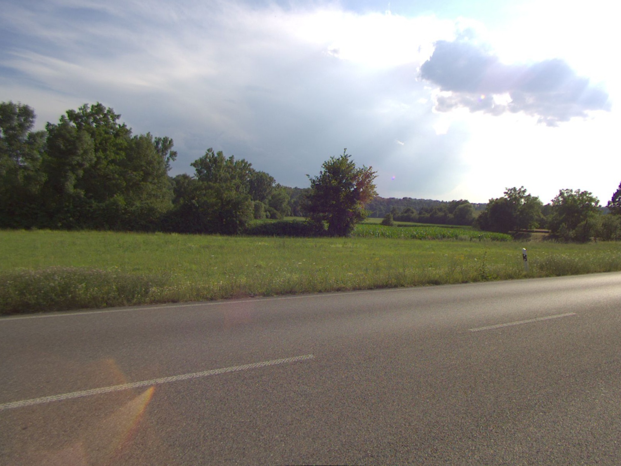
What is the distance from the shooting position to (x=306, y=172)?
1707 inches

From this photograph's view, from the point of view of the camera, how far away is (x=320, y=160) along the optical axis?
43.9m

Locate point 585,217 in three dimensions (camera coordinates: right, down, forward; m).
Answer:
(43.66, -2.34, 58.97)

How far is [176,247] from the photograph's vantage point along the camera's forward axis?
57.1ft

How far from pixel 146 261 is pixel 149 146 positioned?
108 feet

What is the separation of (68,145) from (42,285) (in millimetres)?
34668

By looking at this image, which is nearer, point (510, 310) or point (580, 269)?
point (510, 310)

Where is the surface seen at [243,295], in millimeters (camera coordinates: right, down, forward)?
(-1441, 1314, 8382)

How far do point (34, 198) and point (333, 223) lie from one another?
28.2 metres

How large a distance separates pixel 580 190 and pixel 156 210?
71.3m

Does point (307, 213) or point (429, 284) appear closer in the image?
point (429, 284)

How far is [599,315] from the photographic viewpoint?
7.04 meters

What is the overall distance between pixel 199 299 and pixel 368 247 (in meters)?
14.7

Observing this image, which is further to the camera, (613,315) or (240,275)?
(240,275)

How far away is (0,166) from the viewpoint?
118ft

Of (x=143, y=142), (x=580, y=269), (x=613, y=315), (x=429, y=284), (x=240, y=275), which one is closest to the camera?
(x=613, y=315)

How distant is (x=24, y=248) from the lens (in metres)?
14.7

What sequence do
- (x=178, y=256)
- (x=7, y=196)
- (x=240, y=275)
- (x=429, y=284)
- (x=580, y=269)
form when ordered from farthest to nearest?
1. (x=7, y=196)
2. (x=580, y=269)
3. (x=178, y=256)
4. (x=429, y=284)
5. (x=240, y=275)

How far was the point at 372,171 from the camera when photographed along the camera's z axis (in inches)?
1667

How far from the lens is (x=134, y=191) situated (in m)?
38.1

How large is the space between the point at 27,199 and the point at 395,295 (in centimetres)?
3794

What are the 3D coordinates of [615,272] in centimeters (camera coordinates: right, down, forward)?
(1267, 156, 1541)

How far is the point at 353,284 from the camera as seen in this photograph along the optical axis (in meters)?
10.2
